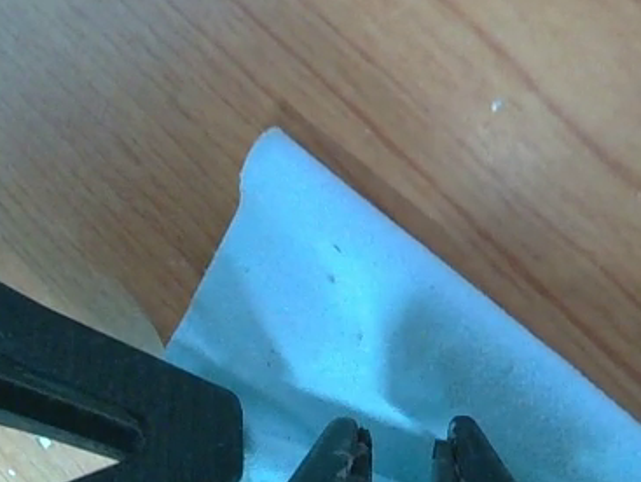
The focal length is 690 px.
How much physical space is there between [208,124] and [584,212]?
0.200ft

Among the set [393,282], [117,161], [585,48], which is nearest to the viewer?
[585,48]

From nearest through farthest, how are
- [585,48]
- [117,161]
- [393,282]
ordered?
[585,48] → [393,282] → [117,161]

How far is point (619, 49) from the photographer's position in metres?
0.07

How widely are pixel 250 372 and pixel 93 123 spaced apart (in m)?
0.05

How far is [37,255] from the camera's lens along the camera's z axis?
149 millimetres

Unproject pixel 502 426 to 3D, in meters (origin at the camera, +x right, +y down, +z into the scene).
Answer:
(0.025, 0.026, 0.095)

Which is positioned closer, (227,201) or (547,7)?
(547,7)

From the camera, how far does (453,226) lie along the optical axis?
0.09 metres

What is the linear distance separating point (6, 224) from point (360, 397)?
0.09 metres

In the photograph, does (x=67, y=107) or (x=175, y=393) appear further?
(x=67, y=107)

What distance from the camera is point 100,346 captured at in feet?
0.35

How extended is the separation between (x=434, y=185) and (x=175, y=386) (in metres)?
0.05

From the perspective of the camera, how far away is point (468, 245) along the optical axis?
0.304 feet

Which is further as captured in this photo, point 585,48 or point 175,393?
point 175,393

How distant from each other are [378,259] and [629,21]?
0.05 meters

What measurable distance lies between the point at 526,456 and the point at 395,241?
0.115 ft

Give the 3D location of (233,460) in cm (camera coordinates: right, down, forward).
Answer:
(-1.3, 3.4, 11.0)

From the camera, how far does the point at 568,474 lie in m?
0.09

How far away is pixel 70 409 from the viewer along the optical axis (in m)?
0.12

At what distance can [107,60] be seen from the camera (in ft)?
0.40

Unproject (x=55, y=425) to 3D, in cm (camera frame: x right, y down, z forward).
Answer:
(-4.5, 3.1, 12.3)

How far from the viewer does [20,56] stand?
0.13 metres
